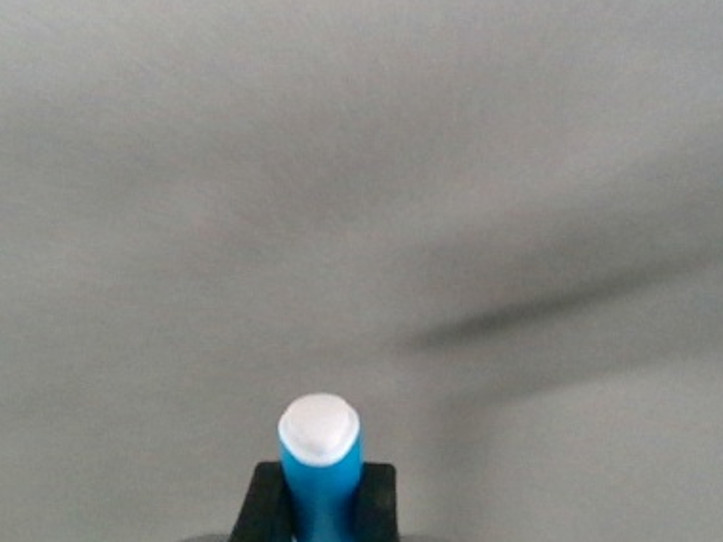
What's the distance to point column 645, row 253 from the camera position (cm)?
roughly 17.6cm
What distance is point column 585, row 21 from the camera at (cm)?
roughly 14.9cm
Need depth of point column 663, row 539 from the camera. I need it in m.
roughly 0.227m
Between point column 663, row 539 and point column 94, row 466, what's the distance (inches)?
roughly 6.9in
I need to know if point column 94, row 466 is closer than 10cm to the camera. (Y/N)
N
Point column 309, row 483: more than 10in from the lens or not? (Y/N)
N
